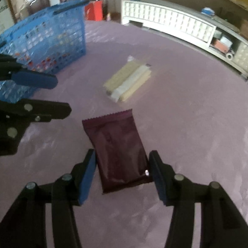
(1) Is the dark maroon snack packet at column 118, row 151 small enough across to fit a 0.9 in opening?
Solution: No.
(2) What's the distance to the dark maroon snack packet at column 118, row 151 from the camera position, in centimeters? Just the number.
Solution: 11.6
